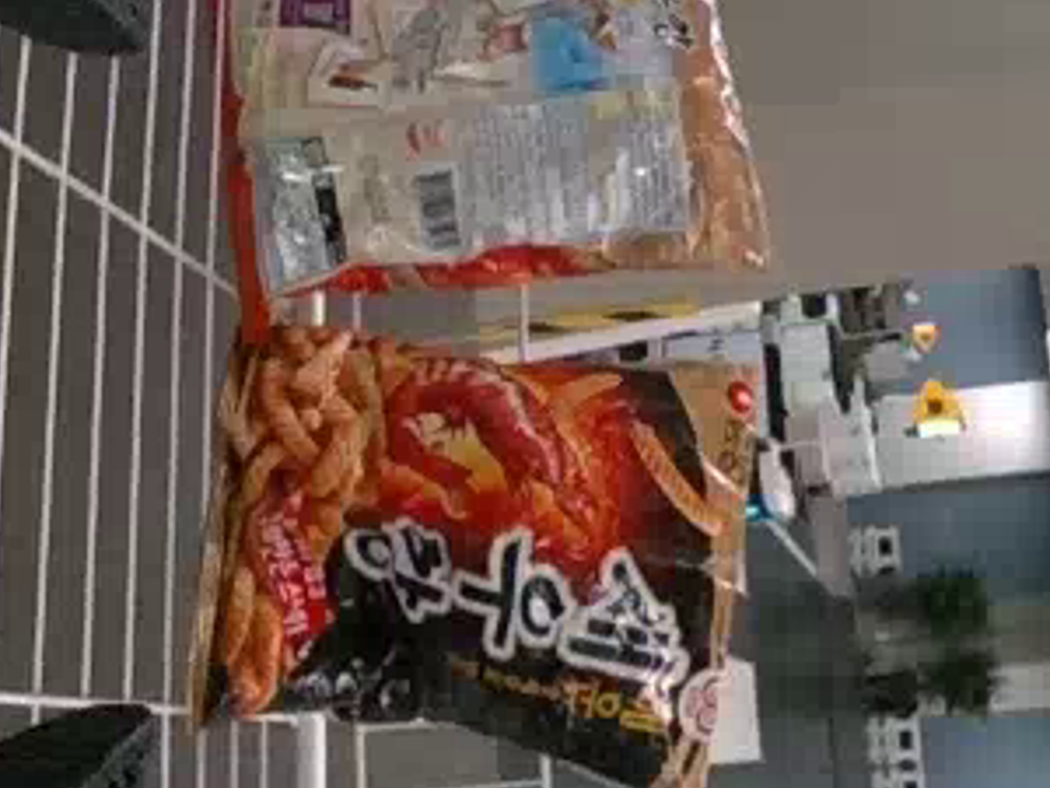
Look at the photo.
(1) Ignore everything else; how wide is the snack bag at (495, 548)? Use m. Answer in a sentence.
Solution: To fit around the snack bag at (495, 548), the fingers should spread 0.132 m.
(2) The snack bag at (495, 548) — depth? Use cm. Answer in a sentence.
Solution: From the viewpoint of this photo, the snack bag at (495, 548) is 49.7 cm away.
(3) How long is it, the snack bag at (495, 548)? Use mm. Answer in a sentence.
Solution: Measured end to end, the snack bag at (495, 548) is approximately 190 mm.
